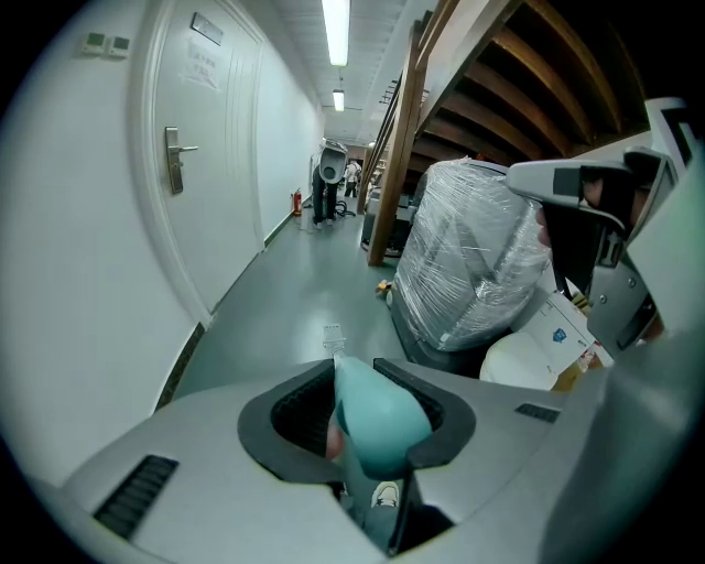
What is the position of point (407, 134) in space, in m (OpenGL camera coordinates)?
(0.451, 1.198, -1.072)

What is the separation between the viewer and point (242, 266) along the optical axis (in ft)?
4.778

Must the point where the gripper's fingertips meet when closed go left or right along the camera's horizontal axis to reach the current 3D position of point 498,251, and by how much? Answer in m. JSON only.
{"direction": "right", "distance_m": 0.560}

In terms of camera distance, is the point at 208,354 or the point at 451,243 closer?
the point at 451,243

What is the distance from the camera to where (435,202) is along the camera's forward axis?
0.771 metres

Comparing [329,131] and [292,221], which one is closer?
[292,221]

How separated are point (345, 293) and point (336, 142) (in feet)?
6.849

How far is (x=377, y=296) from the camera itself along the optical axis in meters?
1.480

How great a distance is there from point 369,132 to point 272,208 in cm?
441.9

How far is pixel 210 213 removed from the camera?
890mm

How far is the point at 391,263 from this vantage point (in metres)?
1.964

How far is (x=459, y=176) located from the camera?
0.608 m

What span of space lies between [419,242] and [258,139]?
5.768 feet

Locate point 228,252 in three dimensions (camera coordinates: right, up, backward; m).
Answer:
(-1.026, 0.230, -1.189)

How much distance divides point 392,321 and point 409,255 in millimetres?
538

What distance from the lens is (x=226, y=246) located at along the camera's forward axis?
1.143 meters

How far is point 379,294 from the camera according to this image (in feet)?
4.905

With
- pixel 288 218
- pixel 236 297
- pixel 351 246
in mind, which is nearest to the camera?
pixel 236 297

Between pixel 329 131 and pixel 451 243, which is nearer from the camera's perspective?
pixel 451 243

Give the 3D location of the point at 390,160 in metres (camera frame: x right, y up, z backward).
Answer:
(0.325, 1.020, -1.212)

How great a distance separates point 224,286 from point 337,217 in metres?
2.515

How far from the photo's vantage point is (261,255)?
1782 millimetres

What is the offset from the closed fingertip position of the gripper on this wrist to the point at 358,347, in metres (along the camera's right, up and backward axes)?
(0.035, -0.395, -0.950)

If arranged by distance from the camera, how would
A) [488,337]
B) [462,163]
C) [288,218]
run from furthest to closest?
[288,218] > [488,337] > [462,163]

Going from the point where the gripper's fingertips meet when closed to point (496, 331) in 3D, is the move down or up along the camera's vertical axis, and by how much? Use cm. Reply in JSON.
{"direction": "down", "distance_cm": 22.2}

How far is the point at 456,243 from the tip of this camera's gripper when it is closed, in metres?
0.751

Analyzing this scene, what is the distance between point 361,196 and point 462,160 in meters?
3.047
